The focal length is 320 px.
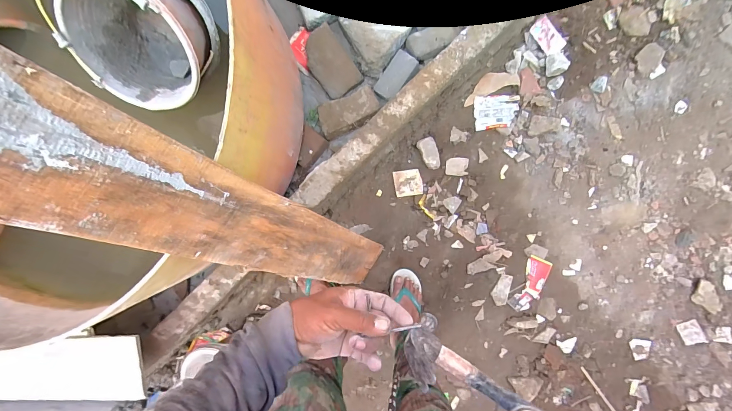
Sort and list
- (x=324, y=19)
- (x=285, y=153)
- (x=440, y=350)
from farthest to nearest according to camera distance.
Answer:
(x=324, y=19) > (x=285, y=153) > (x=440, y=350)

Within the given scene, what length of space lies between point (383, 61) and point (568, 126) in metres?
0.717

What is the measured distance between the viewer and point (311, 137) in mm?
1007

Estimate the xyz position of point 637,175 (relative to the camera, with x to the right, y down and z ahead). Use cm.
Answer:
(97.3, -10.8, 116.2)

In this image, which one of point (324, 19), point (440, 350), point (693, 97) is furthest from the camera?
point (693, 97)

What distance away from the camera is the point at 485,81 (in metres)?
1.161

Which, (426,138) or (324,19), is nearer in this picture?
(324,19)

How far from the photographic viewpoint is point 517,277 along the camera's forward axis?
1193 millimetres

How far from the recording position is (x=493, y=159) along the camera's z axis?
46.81 inches

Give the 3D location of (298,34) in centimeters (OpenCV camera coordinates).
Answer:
(-21.6, -55.3, 104.5)

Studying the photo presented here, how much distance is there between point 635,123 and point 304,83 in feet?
3.850

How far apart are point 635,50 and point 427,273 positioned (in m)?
1.081

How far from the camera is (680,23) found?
1142 millimetres

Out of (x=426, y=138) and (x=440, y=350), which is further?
(x=426, y=138)

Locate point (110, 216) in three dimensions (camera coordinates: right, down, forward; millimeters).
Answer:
(-343, 15, 436)

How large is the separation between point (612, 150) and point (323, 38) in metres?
1.079

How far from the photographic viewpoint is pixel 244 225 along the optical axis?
2.038 ft

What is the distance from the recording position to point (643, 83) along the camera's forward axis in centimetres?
114.4

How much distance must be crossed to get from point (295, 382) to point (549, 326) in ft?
3.233

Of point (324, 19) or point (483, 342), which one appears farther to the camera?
point (483, 342)

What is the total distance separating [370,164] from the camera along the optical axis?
3.522ft

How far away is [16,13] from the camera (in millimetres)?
895

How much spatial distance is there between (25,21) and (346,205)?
40.67 inches
